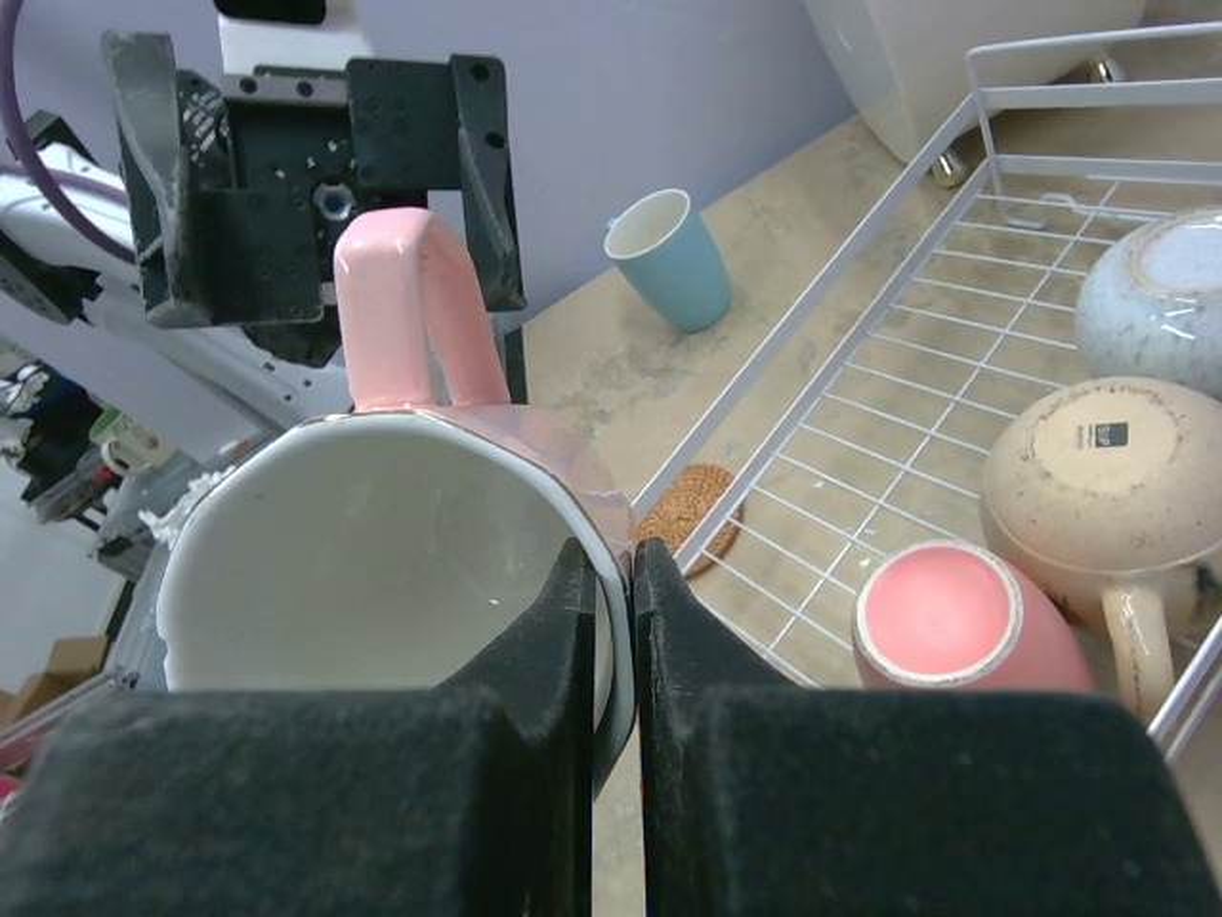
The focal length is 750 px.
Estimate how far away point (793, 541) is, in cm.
49.1
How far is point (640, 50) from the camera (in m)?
0.71
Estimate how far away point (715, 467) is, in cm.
56.2
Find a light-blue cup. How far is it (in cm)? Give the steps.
Pixel: (659, 243)
Edge pixels: (634, 203), (708, 326)
Apparent size = √((708 − 634)² + (326 − 203)²) = 144 px
Physical size ≈ 12.4 cm
Distance = focal length × physical size ÷ apparent size = 750 × 12.4 ÷ 144 = 64.6 cm
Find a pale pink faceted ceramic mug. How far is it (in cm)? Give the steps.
Pixel: (948, 616)
Edge pixels: (856, 612), (1062, 618)
Apparent size = √((1062 − 856)² + (618 − 612)²) = 206 px
Physical size ≈ 6.9 cm
Distance = focal length × physical size ÷ apparent size = 750 × 6.9 ÷ 206 = 25.1 cm
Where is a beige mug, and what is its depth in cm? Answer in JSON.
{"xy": [1100, 497], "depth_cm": 26.7}
